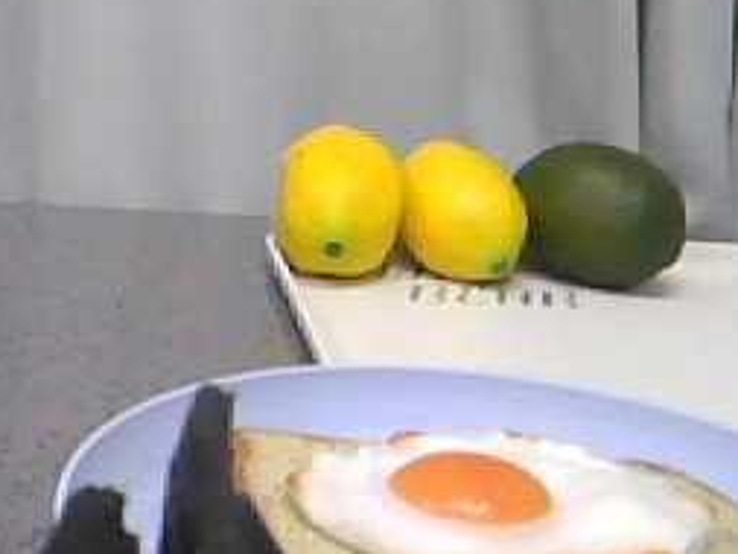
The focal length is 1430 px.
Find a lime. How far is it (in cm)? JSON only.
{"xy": [602, 202], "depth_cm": 66.7}
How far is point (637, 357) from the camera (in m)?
0.591
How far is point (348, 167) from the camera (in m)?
0.662
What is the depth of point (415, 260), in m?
0.713
